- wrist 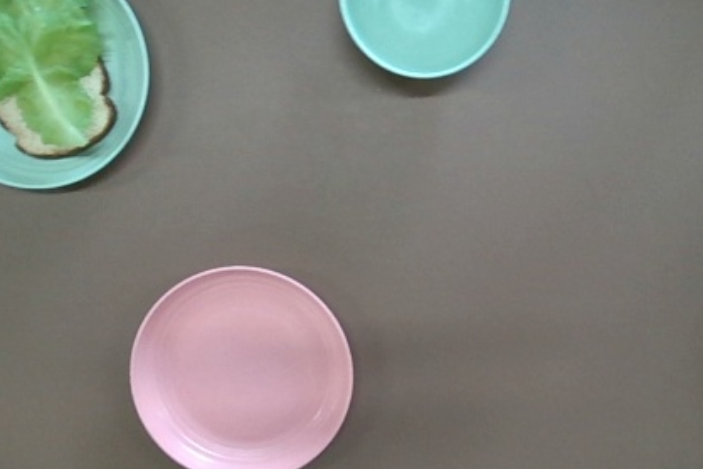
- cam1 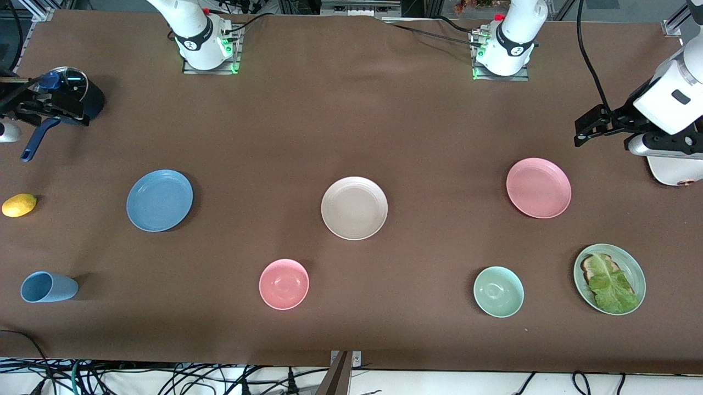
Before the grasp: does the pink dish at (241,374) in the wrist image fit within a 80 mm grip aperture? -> no
